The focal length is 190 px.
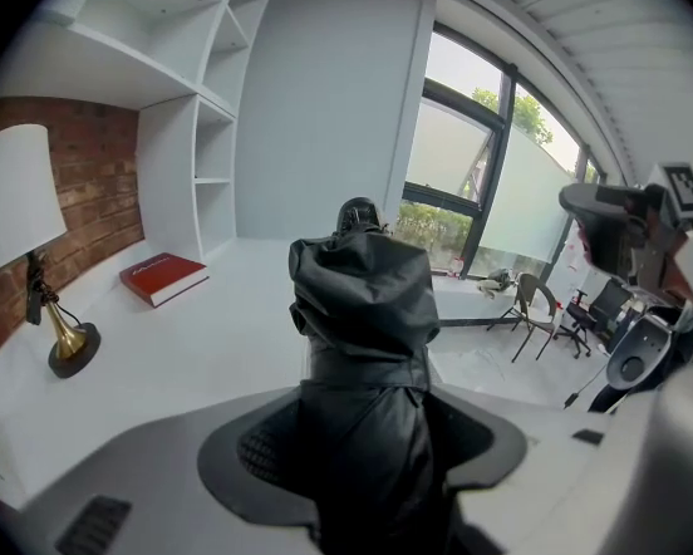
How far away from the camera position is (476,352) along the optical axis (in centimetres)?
140.0

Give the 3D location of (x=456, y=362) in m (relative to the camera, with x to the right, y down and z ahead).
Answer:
(0.884, 0.684, 1.297)

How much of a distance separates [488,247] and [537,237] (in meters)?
0.939

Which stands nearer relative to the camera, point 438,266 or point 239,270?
point 239,270

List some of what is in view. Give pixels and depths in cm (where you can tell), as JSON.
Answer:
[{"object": "red book", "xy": [163, 278]}, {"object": "umbrella", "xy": [364, 337], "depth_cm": 8.7}, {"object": "lamp", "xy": [21, 202]}]

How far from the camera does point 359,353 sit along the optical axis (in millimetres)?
86

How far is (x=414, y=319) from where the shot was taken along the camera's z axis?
8.8 centimetres

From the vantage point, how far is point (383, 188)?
107.7 cm

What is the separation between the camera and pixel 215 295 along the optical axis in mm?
416

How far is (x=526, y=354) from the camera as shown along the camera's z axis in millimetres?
1374

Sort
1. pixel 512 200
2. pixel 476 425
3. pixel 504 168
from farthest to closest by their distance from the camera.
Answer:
pixel 512 200
pixel 504 168
pixel 476 425

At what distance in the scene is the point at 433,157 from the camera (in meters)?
1.357

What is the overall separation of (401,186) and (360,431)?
1.233 m

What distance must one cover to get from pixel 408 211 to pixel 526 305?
1.324 m

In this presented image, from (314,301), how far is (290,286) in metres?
0.448

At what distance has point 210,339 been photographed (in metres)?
0.299

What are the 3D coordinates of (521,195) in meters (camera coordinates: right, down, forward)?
(1.836, -0.930, 1.477)

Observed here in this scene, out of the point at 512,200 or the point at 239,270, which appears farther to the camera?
the point at 512,200
